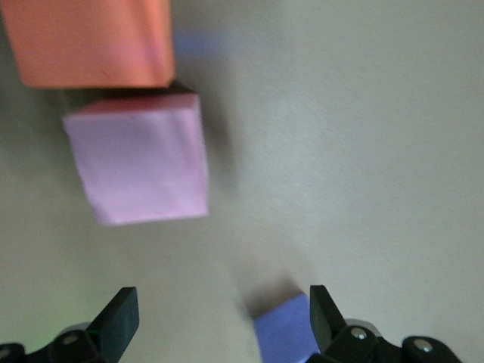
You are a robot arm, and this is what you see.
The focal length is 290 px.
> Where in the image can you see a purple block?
(285, 334)
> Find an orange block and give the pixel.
(91, 41)
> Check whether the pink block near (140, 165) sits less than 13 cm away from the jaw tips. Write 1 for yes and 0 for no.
1
